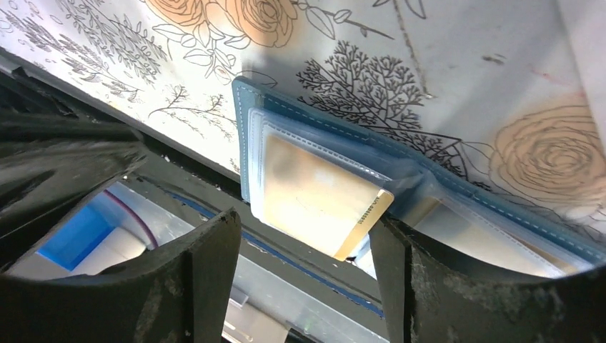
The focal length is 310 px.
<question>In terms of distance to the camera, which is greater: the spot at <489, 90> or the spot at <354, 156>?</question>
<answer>the spot at <354, 156></answer>
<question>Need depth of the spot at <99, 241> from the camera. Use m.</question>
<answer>0.656 metres</answer>
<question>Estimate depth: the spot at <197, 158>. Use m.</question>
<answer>0.221 metres</answer>
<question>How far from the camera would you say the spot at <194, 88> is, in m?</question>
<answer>0.155 metres</answer>
